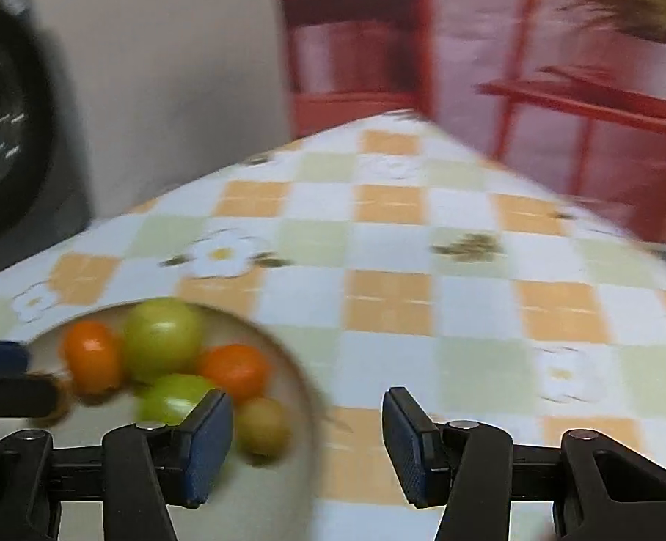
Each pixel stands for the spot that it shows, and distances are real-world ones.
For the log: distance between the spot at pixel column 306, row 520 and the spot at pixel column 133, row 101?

1.192 m.

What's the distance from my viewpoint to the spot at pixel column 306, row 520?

0.217 m.

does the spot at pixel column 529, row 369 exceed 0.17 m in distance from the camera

Yes.

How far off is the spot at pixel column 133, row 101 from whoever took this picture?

1.192 m.

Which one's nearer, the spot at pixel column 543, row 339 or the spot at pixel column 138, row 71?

The spot at pixel column 543, row 339.

